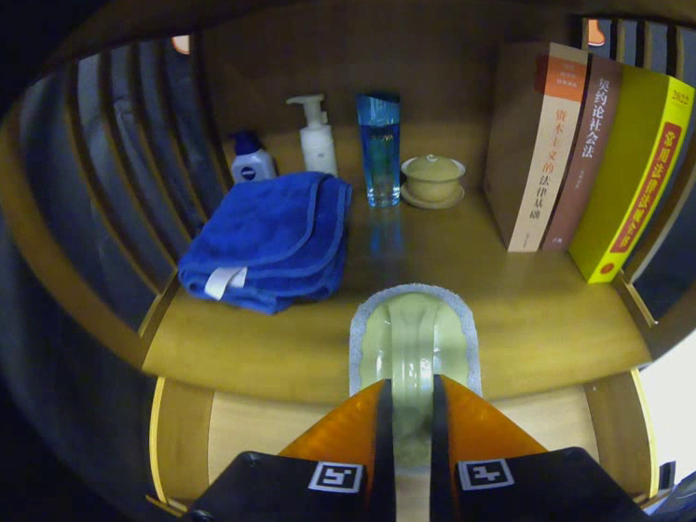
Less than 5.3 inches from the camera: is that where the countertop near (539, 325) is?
no
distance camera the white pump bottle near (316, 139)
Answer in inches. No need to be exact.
16 inches
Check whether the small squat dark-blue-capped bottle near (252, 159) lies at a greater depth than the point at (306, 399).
yes
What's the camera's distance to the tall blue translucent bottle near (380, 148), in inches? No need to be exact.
15 inches
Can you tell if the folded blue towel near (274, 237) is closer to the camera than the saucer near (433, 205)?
yes
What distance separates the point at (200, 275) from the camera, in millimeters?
304 millimeters
